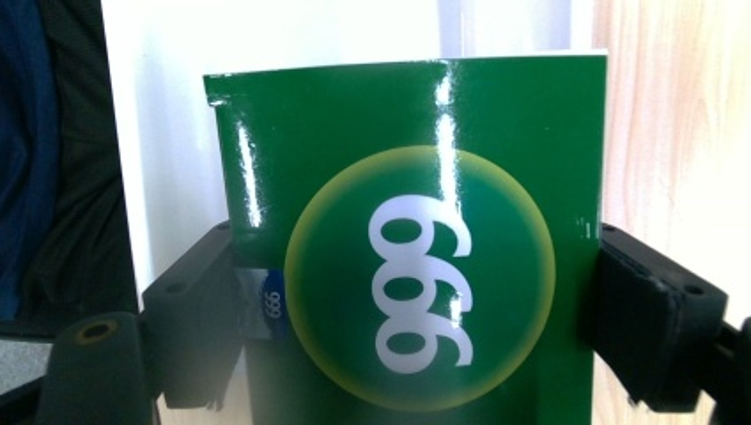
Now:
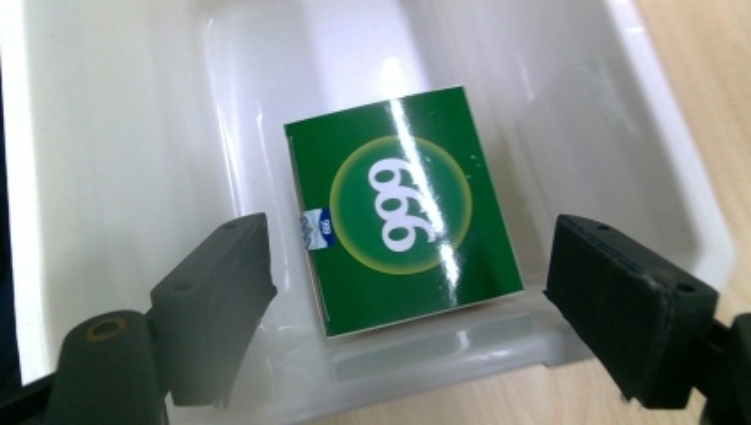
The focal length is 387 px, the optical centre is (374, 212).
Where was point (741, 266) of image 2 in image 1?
hidden
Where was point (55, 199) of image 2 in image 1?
[153, 196]
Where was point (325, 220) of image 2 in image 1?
moved
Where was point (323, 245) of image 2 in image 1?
moved
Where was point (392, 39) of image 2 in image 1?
[417, 22]
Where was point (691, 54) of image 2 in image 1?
[663, 101]
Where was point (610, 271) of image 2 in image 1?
on the gripper
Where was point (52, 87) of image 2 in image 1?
[145, 102]
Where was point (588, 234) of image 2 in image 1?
on the gripper
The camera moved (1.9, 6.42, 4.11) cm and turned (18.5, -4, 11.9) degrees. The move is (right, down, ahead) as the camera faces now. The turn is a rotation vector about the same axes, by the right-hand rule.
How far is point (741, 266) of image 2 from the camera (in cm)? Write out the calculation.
Match in image 1: hidden, so can't triangulate
Estimated depth ≈ 21.2 cm
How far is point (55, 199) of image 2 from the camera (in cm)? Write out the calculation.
Match in image 1: (153, 196)
Lens distortion: small
Without the rotation = (153, 196) rotated by (-18.5, 4, -11.9) degrees = (191, 367)
Shift in y = 367 − 199 = 168 px
Pixels from centre = 367 − 212 = 155 px
Depth = (focal length × move down − pixels from centre × move ahead) / shift = (387 × 6.42 − 155 × 4.11) / 168 = (2484.54 − 637.05) / 168 = 1847.49 / 168 = 11.0 cm
